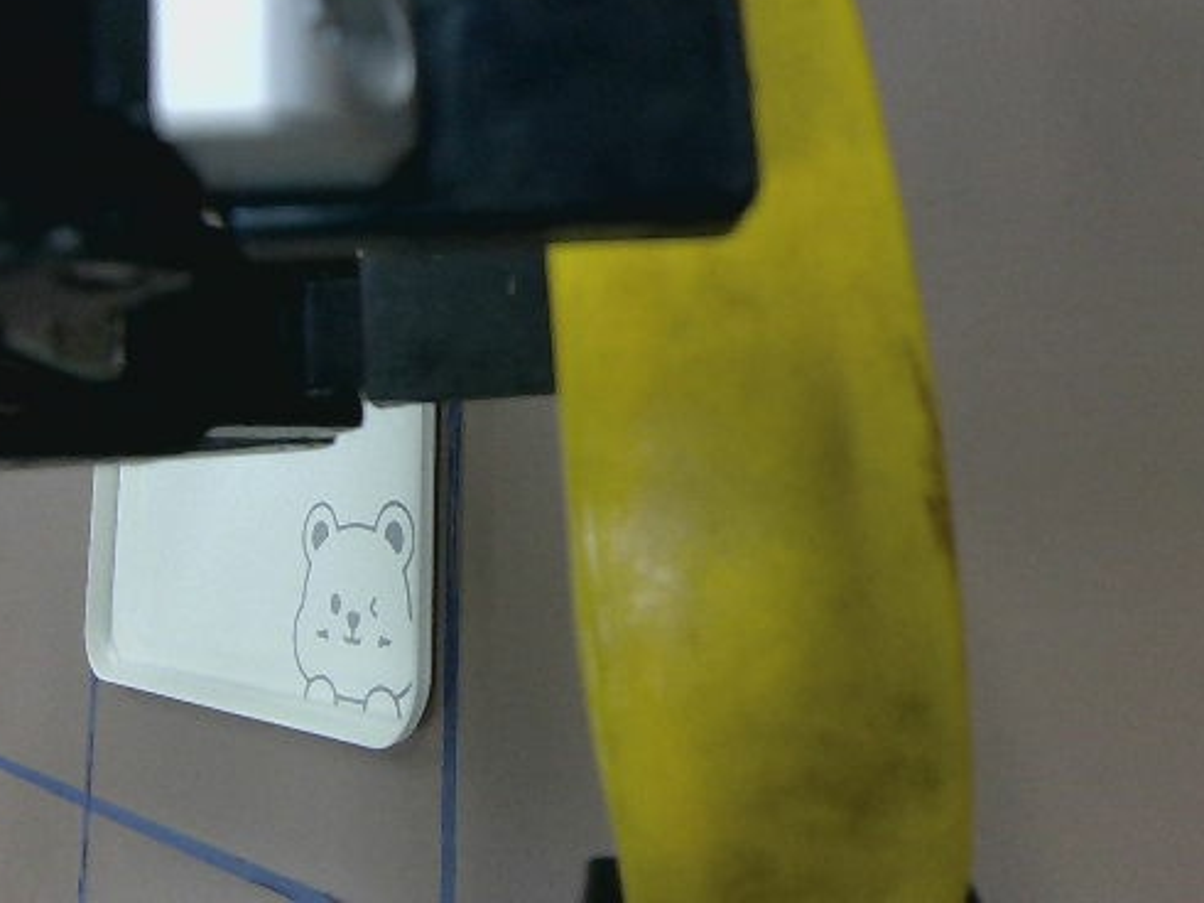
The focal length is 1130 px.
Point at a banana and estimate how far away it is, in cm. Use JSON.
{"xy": [768, 602], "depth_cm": 10.9}
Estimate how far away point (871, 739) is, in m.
0.11
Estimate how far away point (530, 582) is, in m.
0.47
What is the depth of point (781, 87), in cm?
11.7
